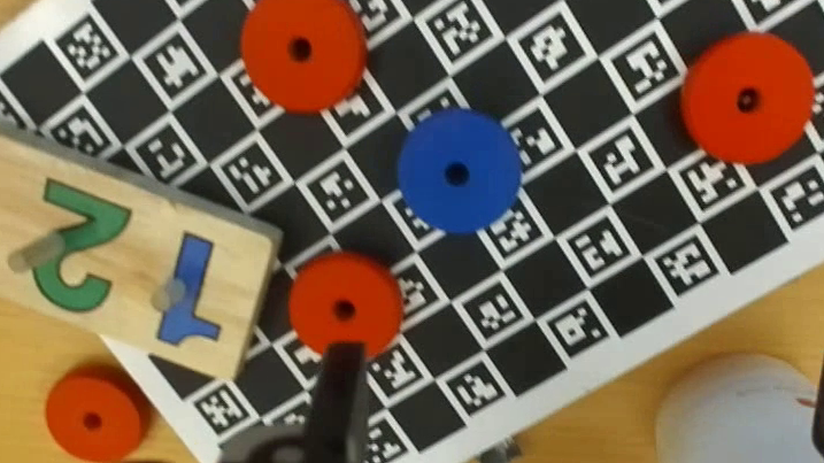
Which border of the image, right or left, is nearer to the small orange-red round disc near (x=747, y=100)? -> right
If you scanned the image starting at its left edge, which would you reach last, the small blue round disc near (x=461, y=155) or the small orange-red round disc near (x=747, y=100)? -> the small orange-red round disc
